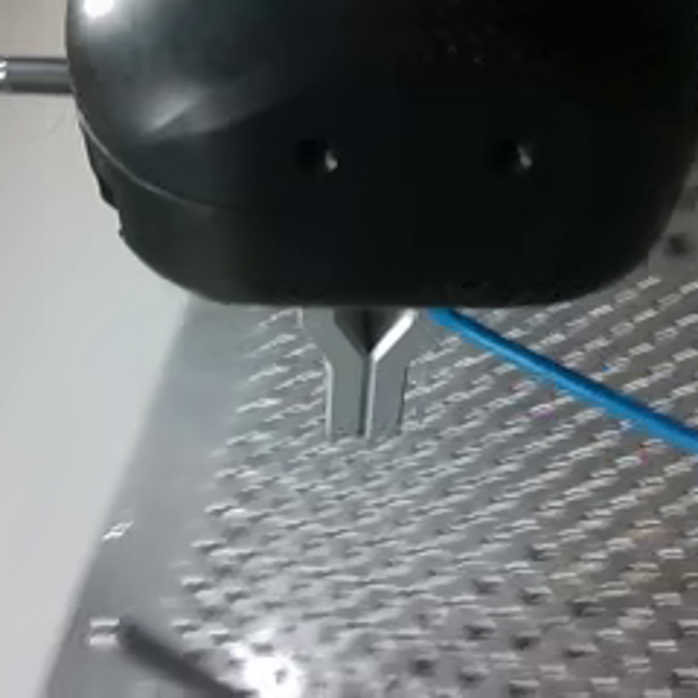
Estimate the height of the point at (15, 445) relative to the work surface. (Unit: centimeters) ~0.0 centimeters
